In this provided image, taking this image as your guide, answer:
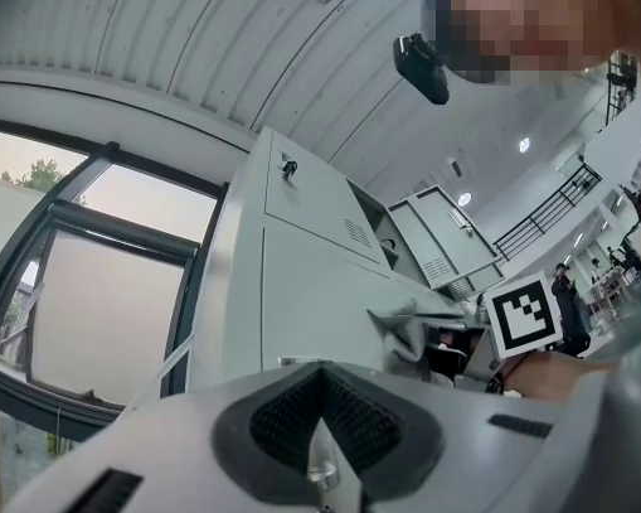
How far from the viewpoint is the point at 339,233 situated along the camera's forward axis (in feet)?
1.126

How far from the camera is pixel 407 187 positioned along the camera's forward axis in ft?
6.567

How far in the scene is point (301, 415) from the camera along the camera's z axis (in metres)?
0.077

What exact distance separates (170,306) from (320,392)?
0.974 metres

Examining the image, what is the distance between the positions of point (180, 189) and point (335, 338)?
1562mm

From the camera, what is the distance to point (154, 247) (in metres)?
0.767

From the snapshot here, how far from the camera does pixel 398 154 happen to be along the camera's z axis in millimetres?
1727

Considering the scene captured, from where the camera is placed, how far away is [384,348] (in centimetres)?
22.2

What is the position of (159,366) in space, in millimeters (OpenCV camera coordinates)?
(-675, 444, 567)

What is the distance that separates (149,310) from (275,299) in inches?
35.93

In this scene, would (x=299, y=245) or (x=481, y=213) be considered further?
(x=481, y=213)

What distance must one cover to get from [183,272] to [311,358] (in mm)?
1002

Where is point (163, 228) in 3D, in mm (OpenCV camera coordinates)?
(-920, -179, 924)

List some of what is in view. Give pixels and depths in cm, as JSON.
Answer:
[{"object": "cloth", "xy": [412, 327], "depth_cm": 21.6}]

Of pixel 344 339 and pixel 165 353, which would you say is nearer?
pixel 344 339

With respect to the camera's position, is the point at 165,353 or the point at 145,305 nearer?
the point at 165,353

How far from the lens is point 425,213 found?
2.317 feet

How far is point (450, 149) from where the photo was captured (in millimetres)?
1690
